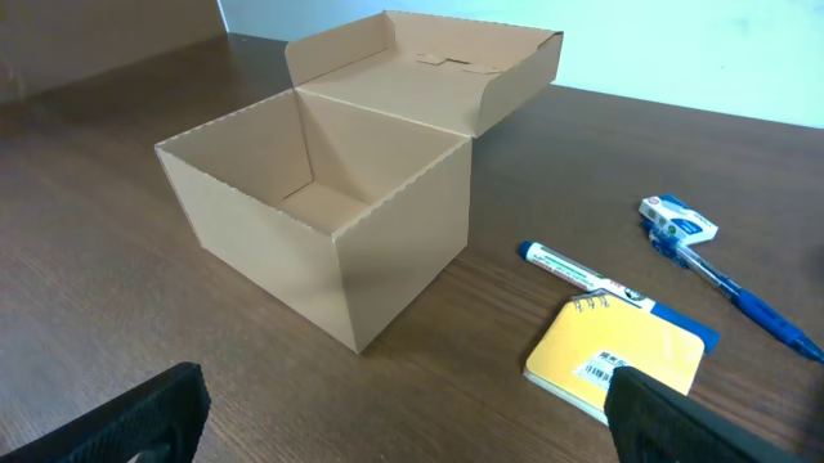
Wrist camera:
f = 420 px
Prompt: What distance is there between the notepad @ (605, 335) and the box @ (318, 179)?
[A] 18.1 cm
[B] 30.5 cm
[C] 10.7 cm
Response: [B] 30.5 cm

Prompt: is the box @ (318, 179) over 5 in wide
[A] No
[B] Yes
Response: [B] Yes

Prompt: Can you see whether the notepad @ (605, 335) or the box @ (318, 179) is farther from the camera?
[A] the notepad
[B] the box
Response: [B] the box

